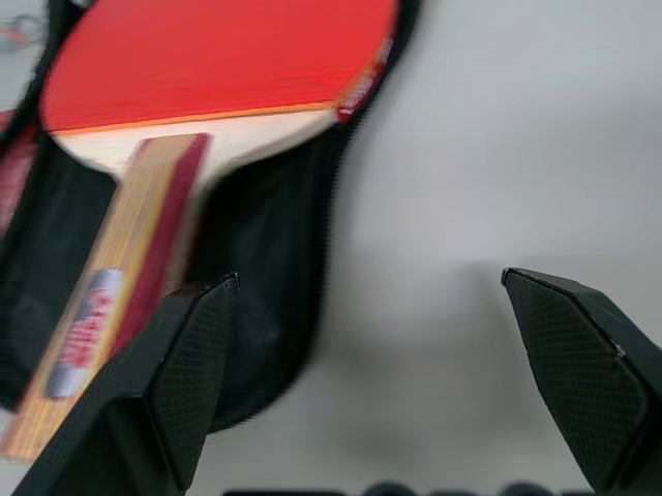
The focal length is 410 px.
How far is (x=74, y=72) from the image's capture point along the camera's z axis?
169mm

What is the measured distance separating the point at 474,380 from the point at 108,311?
0.305ft

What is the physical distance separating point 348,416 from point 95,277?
7.7 centimetres

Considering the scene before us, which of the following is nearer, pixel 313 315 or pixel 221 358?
pixel 221 358

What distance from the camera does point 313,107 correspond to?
13.5 cm

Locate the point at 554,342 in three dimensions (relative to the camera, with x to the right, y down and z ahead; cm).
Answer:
(4.6, 1.9, 8.1)

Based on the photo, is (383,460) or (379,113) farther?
(379,113)

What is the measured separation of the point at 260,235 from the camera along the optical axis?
132 mm

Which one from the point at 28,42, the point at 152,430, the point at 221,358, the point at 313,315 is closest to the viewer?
the point at 152,430

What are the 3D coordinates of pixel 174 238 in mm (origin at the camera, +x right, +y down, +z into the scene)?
(-43, -2, 117)

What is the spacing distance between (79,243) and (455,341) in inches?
4.97

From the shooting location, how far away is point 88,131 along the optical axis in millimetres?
152

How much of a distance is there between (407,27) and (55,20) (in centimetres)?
16.1

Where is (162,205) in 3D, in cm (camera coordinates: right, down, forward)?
(-4.8, -1.2, 11.9)

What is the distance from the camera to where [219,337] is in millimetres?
88

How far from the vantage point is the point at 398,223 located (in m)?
0.128

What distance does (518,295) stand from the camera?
0.095 metres

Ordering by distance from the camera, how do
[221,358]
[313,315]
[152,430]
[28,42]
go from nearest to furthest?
[152,430] → [221,358] → [313,315] → [28,42]

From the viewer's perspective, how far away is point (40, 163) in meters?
0.159

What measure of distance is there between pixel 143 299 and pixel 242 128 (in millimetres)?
65

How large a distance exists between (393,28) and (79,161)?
130 mm

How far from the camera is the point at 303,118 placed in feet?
0.439
